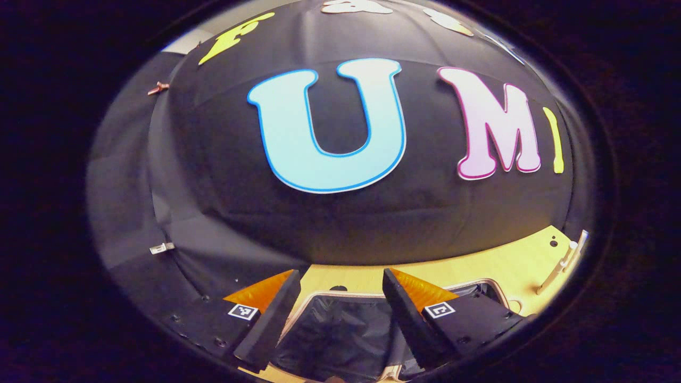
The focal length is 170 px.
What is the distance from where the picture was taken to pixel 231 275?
1.471 feet

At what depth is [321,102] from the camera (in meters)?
0.29

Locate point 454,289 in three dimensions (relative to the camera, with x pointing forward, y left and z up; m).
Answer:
(0.277, -0.255, -0.248)

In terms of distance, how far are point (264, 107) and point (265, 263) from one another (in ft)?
1.69

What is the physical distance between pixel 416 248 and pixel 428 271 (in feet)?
0.41

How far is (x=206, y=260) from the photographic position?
40.1 cm

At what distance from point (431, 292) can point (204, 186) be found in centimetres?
57.2

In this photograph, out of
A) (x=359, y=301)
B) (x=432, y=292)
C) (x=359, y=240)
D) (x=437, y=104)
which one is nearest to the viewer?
(x=432, y=292)

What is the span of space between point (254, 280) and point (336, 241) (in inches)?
14.74

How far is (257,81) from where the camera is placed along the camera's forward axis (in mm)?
274

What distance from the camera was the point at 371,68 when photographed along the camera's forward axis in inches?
9.94

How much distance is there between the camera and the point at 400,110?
0.28 metres

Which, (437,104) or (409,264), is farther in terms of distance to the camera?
(409,264)

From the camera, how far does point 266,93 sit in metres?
0.28

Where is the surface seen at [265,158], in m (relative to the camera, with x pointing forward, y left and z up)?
(0.337, 0.169, 0.090)

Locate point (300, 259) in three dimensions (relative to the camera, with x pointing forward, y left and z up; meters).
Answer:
(0.502, 0.140, -0.234)

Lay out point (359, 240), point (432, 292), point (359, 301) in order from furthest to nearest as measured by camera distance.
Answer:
point (359, 240) > point (359, 301) > point (432, 292)

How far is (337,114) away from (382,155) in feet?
0.41

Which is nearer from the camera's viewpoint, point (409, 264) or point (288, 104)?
point (288, 104)

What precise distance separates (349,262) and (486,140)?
0.52 metres

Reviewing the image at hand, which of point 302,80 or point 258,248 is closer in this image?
point 302,80

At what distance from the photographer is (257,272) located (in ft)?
1.60

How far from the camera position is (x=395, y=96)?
26.9 centimetres
